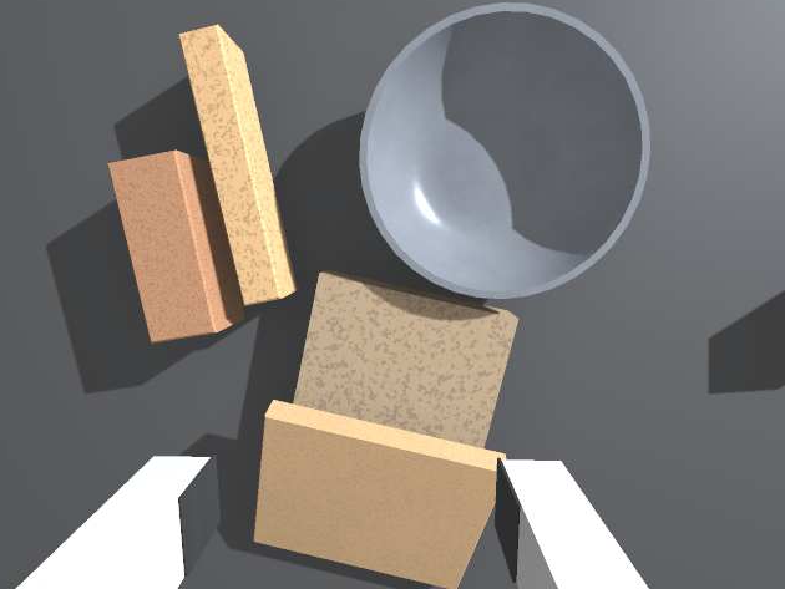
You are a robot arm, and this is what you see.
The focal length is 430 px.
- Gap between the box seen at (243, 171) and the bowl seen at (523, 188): 4 centimetres
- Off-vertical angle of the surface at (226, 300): 0 degrees
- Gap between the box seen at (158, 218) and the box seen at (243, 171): 1 centimetre
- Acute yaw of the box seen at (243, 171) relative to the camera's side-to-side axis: 79 degrees
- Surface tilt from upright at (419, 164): 63 degrees
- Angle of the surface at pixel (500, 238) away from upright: 61 degrees
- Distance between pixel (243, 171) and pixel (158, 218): 4 centimetres
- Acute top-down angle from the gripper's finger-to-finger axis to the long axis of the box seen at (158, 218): 80 degrees
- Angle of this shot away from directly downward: 8 degrees
